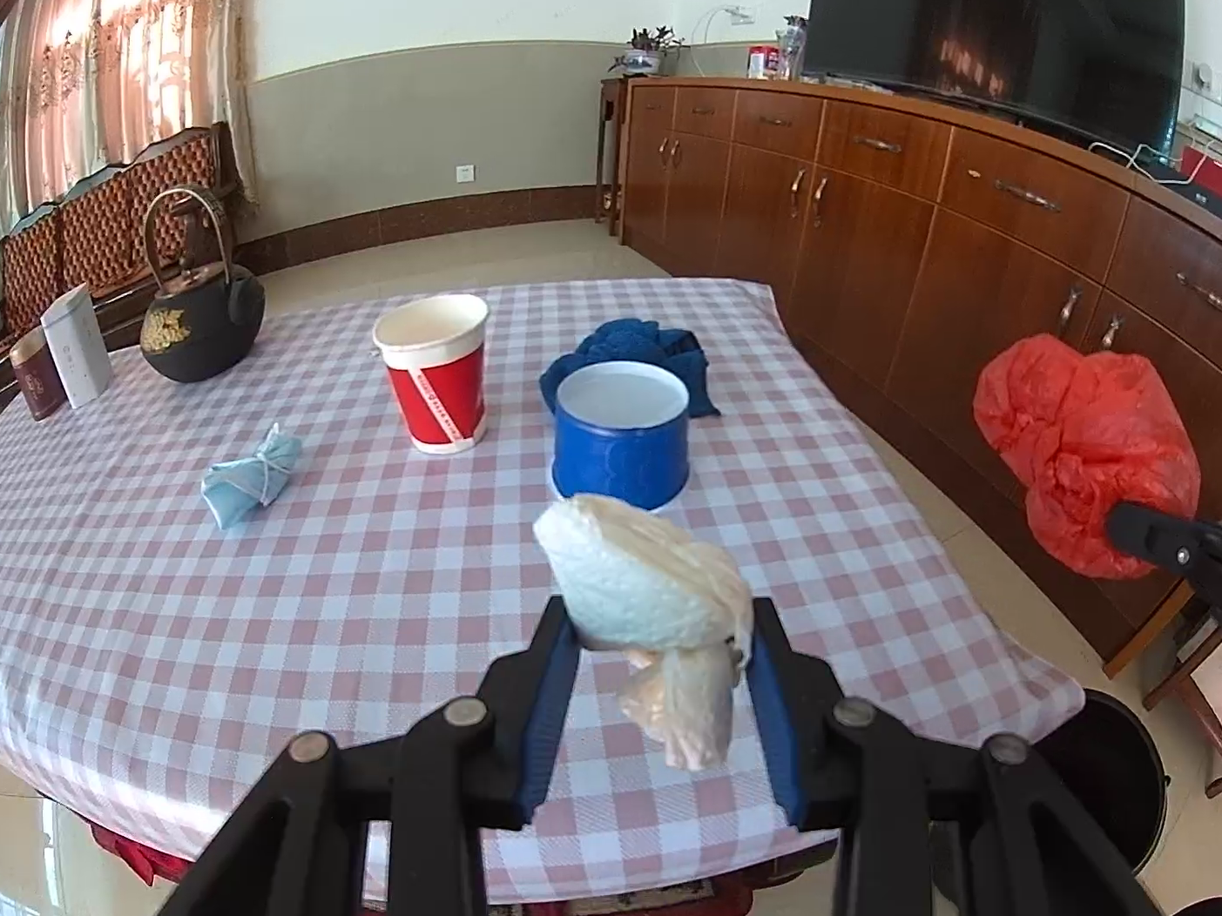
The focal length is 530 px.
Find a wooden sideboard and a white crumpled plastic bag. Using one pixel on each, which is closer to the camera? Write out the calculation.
Wooden sideboard: at (1020, 250), depth ≈ 71.8 cm
White crumpled plastic bag: at (644, 580), depth ≈ 10.0 cm
Compare the depths: 10.0 < 71.8
Closer: white crumpled plastic bag
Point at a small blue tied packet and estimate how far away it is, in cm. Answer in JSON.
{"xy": [248, 481], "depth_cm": 24.3}
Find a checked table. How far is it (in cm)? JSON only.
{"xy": [236, 596], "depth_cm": 21.2}
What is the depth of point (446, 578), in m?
0.241
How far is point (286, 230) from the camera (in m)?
1.897
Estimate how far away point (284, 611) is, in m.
0.211
